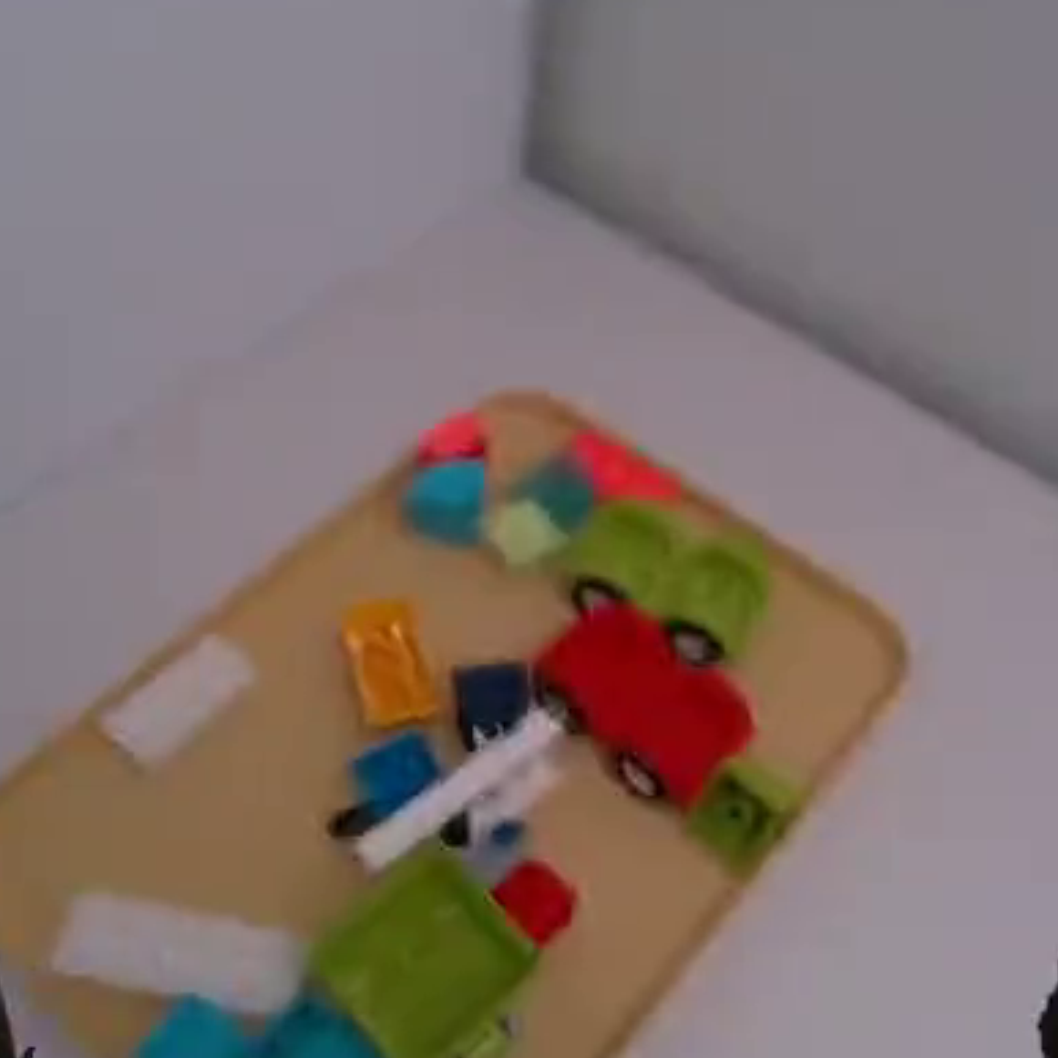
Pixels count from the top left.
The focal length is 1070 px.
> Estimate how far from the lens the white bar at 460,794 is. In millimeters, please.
422
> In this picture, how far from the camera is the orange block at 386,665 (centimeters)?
47.5
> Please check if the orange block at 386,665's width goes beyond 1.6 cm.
Yes.
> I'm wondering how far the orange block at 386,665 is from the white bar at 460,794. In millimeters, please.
80
